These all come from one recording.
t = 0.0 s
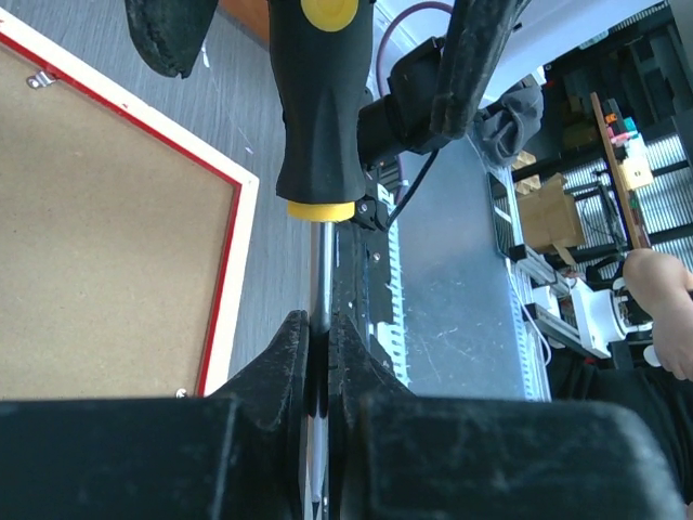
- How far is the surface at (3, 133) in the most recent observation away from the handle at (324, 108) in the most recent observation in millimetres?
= 233
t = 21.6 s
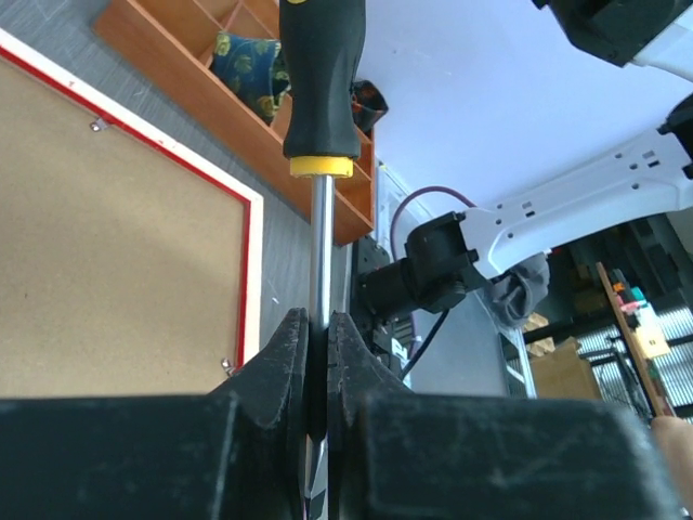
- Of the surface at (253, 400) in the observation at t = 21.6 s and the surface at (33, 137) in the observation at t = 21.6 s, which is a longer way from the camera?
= surface at (33, 137) in the observation at t = 21.6 s
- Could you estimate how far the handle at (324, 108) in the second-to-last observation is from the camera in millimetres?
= 101
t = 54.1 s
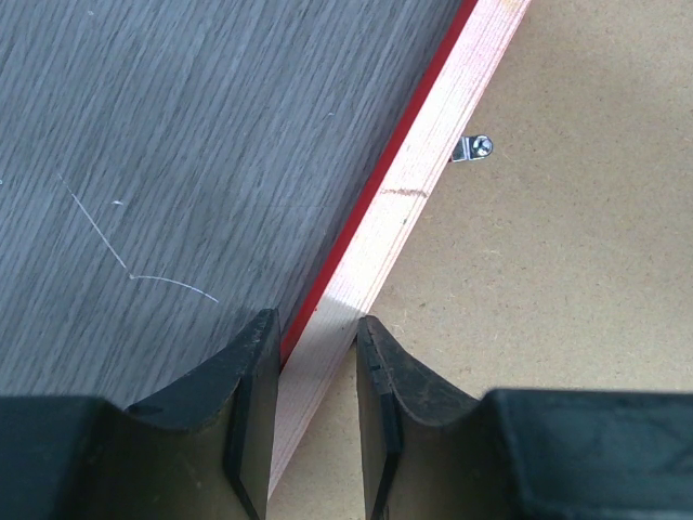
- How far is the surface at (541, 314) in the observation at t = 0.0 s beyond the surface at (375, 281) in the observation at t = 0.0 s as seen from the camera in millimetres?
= 347
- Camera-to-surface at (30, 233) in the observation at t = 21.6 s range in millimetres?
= 275
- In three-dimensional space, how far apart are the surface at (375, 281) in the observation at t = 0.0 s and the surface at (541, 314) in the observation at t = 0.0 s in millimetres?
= 475
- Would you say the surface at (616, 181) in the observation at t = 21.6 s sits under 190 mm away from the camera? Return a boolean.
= false
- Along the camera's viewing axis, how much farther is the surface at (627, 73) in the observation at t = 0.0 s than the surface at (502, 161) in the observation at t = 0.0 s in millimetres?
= 2434
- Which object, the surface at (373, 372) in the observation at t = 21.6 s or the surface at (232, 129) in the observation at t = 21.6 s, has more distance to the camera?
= surface at (232, 129) in the observation at t = 21.6 s
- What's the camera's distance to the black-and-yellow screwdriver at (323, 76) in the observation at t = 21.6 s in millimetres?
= 111
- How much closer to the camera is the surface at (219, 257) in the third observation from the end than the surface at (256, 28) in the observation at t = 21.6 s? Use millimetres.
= 215
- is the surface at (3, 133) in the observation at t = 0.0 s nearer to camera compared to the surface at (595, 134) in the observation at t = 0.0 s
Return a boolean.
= true
